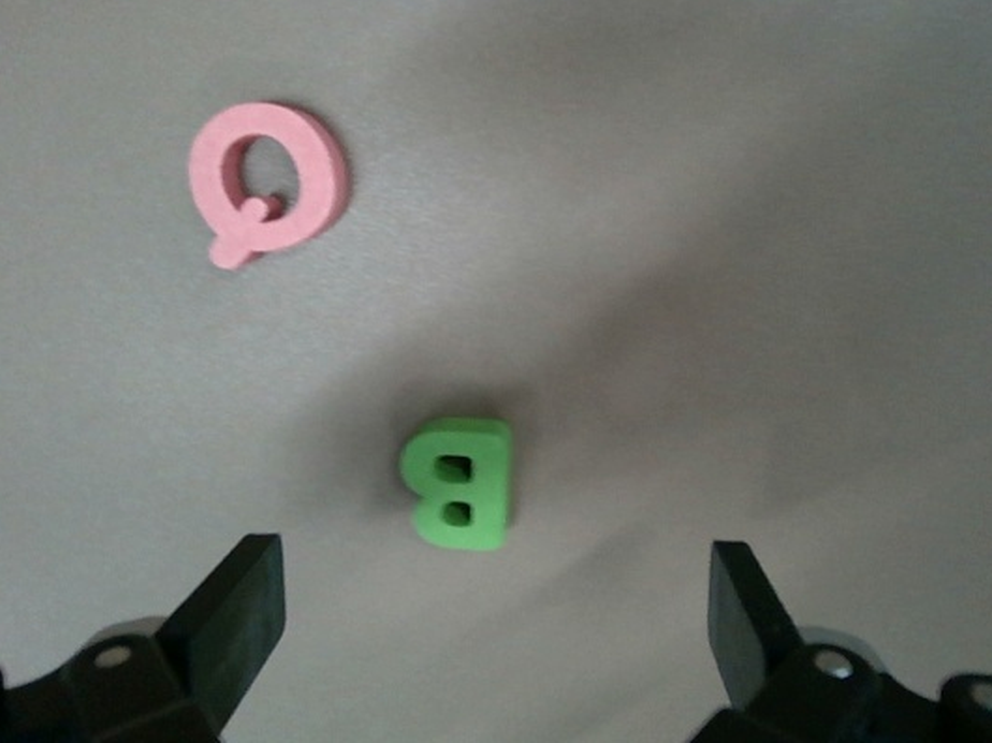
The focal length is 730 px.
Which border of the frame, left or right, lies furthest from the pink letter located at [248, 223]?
Right.
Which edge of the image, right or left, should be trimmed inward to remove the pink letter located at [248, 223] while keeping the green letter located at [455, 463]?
Left.
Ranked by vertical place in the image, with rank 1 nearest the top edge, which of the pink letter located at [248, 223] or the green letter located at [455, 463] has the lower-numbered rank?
The pink letter.
